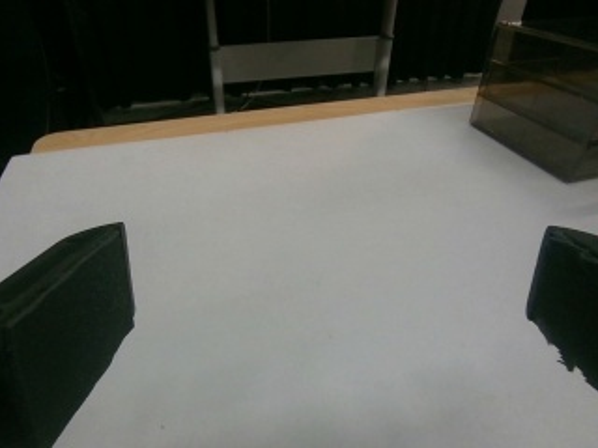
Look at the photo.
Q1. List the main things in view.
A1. gripper fingers, white-covered table, smoky translucent box, metal frame, dark curtain

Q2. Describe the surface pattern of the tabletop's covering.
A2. plain white, no pattern

Q3. Could you estimate how far the spot at 324,394 is from the camera?
A3. 189 mm from the camera.

Q4. quick check: the box located at 589,112 or the spot at 471,252 closer to cam?
A4. The spot at 471,252 is the nearer one.

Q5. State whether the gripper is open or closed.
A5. open

Q6. Camera-wise, the spot at 526,101 or the spot at 219,368, which is closer?
A6. The spot at 219,368 is the nearer one.

